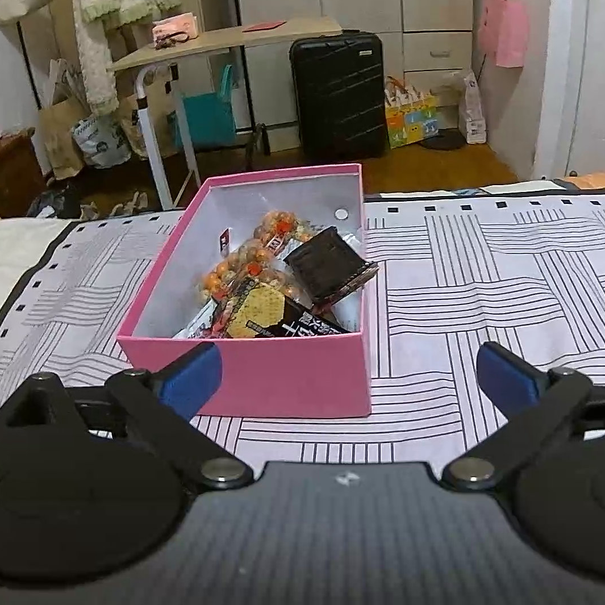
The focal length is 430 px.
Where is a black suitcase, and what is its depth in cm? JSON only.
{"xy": [337, 96], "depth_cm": 158.7}
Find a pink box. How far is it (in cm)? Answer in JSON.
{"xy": [283, 380], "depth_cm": 31.5}
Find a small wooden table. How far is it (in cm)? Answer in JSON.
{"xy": [226, 45], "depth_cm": 88.3}
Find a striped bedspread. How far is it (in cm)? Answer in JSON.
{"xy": [538, 295], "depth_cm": 44.3}
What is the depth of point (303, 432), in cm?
33.9
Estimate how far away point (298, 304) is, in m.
0.317
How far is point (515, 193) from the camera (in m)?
0.641
